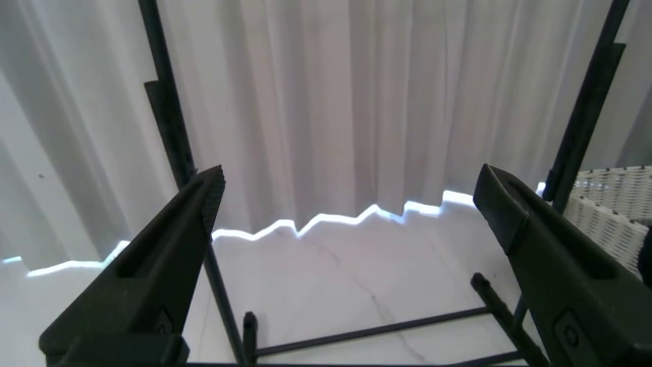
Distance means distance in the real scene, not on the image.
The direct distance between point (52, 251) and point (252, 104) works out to 97.6 cm.
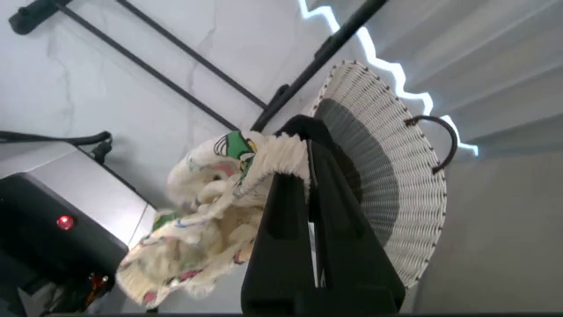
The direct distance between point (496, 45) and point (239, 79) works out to 92.7 cm.
